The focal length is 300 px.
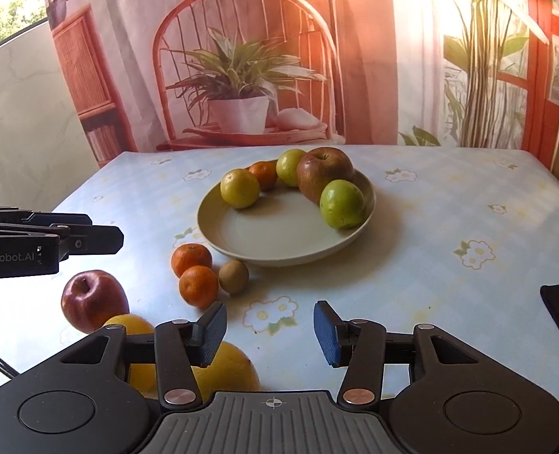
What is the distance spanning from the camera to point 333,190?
0.952 feet

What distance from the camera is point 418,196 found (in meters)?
0.34

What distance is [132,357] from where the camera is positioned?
0.262ft

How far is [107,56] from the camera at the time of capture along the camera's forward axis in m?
0.57

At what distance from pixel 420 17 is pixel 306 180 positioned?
15.87 inches

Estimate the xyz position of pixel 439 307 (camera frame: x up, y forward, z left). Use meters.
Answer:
(-0.065, 0.219, -0.132)

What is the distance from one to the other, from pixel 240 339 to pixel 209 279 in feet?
0.19

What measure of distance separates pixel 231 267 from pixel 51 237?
0.16m

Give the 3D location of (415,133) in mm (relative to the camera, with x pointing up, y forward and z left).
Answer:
(193, 558, -279)

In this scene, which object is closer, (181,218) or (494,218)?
(494,218)

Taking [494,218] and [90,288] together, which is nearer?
[90,288]

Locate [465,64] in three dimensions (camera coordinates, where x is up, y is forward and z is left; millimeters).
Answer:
(306, 429, -349)

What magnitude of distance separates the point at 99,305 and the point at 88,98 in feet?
2.37

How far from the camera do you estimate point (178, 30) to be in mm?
515

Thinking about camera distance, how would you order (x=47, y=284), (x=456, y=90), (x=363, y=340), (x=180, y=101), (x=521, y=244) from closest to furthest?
(x=363, y=340), (x=521, y=244), (x=47, y=284), (x=456, y=90), (x=180, y=101)

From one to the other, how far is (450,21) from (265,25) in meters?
0.34

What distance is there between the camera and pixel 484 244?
262 millimetres

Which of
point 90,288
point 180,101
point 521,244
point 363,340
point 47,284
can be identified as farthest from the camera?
point 180,101

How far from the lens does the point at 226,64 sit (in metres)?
0.55

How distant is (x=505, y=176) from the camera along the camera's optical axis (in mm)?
355

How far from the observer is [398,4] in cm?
39.8

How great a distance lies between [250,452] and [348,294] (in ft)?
0.71

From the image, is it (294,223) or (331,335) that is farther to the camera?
(294,223)
